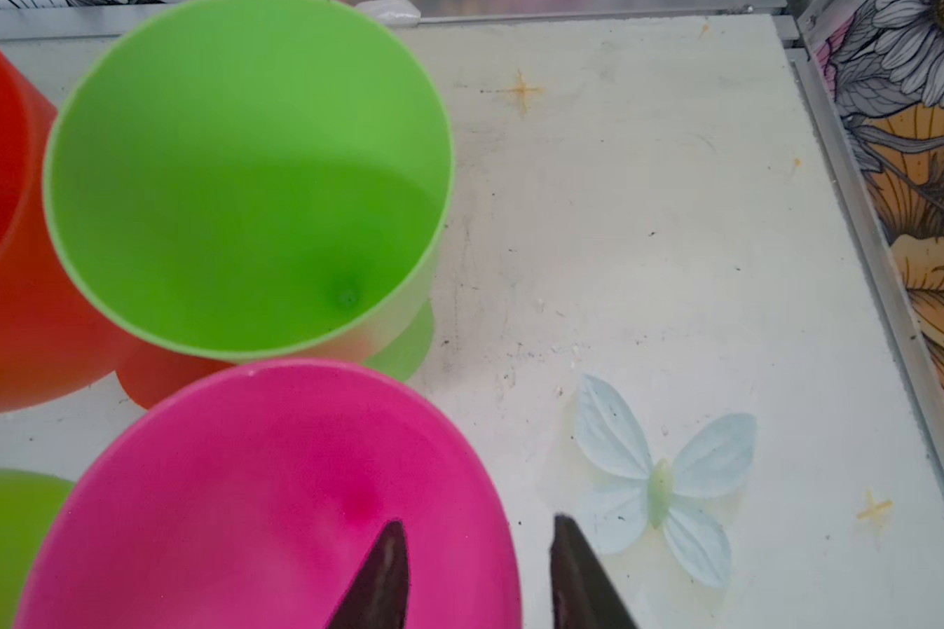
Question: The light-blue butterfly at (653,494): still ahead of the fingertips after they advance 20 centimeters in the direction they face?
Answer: No.

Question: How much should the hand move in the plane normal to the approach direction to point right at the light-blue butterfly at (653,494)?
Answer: The in-plane displacement from the gripper axis to the light-blue butterfly at (653,494) amounts to 95 millimeters to the right and 122 millimeters down.

